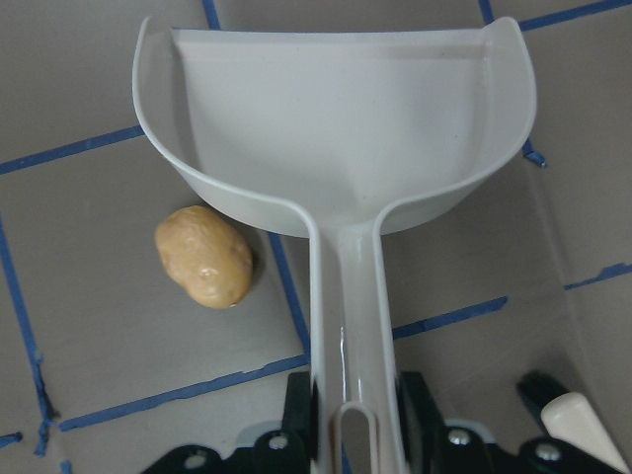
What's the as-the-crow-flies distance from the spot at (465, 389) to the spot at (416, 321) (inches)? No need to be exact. 3
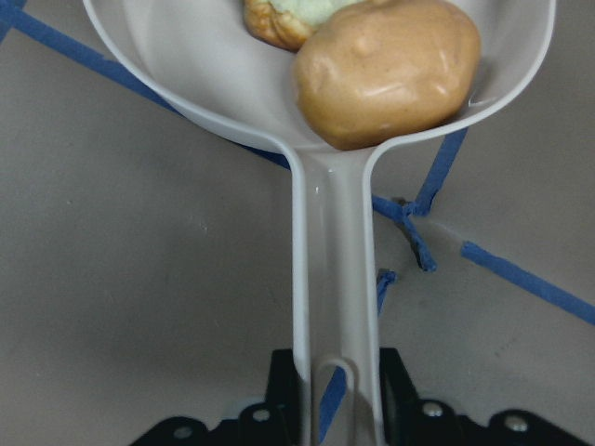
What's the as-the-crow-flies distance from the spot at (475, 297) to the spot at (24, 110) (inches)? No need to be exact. 10
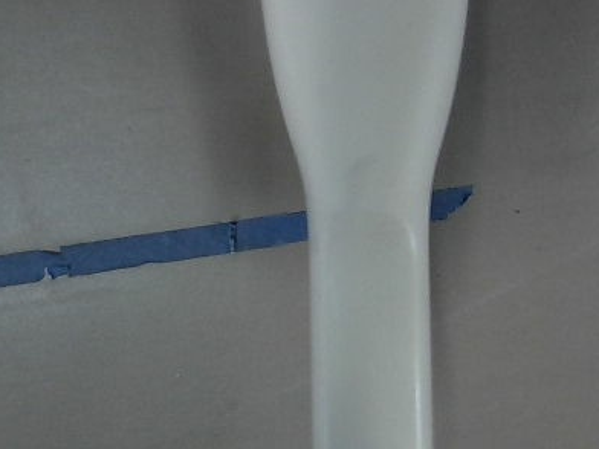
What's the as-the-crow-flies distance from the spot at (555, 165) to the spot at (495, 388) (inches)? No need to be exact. 3
